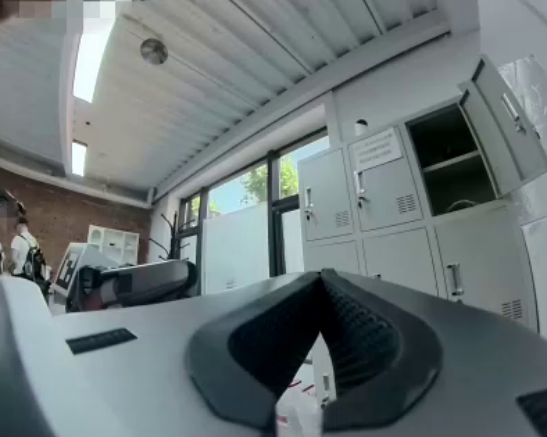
(1) What's the range from the camera to the surface at [272, 146]? Report lengths in m. A rough figure will do. Number only.
Solution: 2.4
(2) the surface at [336, 24] vs the surface at [289, 118], which is further away
Solution: surface at [289, 118]
(3) Pick the farther one: the surface at [311, 99] or the surface at [150, 133].
Solution: surface at [150, 133]
